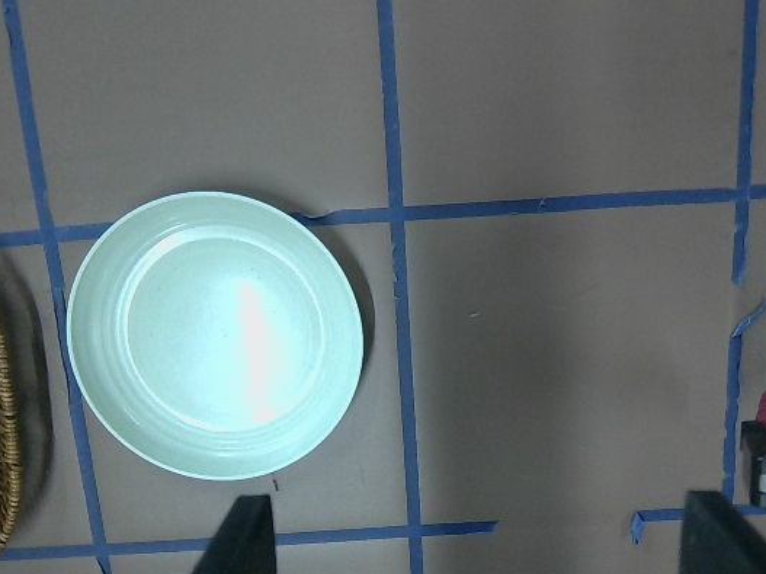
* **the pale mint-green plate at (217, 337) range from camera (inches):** 18.7
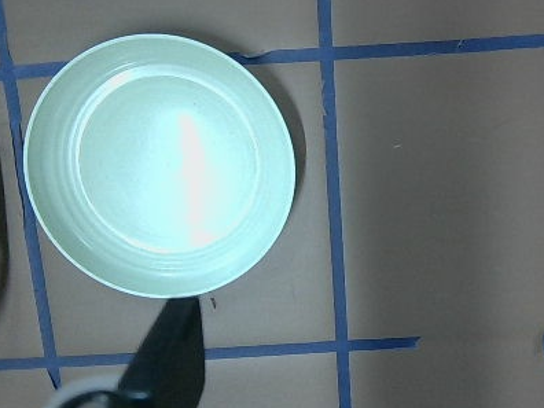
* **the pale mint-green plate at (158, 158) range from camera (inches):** 19.2
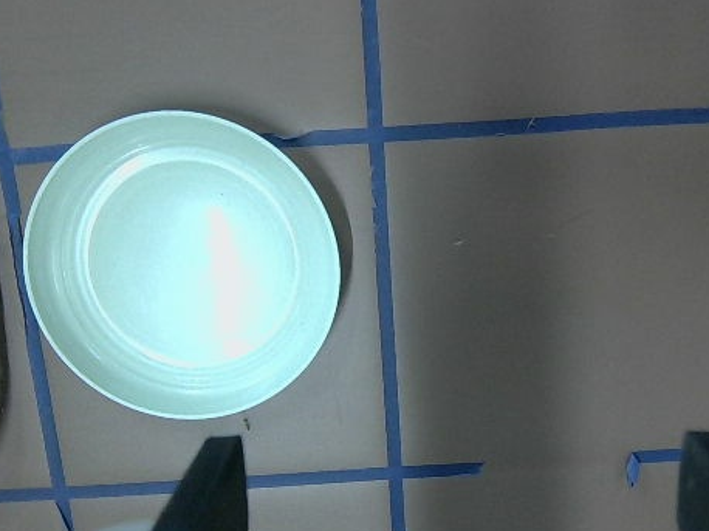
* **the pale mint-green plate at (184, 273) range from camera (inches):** 18.7
